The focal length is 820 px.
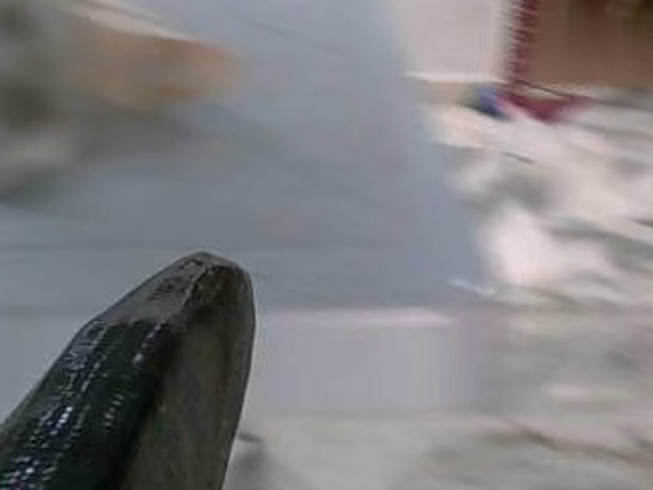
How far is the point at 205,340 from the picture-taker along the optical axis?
0.270 ft

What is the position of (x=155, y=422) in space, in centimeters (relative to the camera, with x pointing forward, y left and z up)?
(6.9, 1.4, -1.5)

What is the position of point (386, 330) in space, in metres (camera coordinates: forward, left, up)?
(0.232, -0.018, -0.024)

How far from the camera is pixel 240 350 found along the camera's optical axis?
0.097 meters

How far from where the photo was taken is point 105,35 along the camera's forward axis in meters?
0.323

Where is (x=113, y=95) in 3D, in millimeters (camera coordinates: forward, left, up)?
(317, 79, 57)

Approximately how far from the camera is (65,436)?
6.4 centimetres

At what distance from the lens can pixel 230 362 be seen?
0.302ft

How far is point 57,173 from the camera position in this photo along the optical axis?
0.281 m

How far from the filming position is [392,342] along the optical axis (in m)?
0.235

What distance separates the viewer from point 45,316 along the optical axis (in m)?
0.224

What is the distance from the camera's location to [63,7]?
1.071 ft
